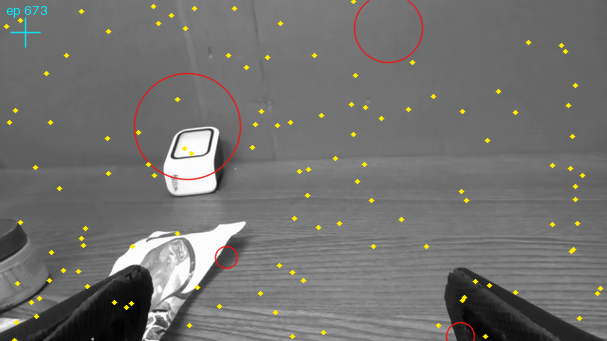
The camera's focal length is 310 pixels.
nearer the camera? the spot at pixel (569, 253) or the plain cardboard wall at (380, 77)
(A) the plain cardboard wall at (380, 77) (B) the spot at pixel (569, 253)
(B)
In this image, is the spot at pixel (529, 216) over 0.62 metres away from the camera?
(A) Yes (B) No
(B)
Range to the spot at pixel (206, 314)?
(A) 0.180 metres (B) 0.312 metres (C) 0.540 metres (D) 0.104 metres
(B)
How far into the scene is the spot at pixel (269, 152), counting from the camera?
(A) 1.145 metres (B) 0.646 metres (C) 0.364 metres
(B)
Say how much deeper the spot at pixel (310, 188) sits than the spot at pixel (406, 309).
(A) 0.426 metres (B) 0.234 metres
(B)
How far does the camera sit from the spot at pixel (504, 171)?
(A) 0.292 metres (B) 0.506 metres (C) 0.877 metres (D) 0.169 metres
(B)
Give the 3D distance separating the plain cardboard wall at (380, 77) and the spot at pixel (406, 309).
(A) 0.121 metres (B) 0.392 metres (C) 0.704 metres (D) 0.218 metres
(B)
